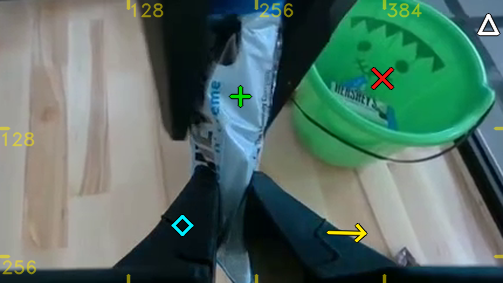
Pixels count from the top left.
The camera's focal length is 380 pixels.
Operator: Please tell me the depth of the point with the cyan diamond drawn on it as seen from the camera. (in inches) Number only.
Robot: 2.9
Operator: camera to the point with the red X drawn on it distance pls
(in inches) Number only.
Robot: 17.8
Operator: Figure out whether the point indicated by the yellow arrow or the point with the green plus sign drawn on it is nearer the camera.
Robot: point with the green plus sign drawn on it
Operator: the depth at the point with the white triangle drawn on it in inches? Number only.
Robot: 75.4
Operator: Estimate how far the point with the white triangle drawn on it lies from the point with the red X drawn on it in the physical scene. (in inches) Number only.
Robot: 71.5
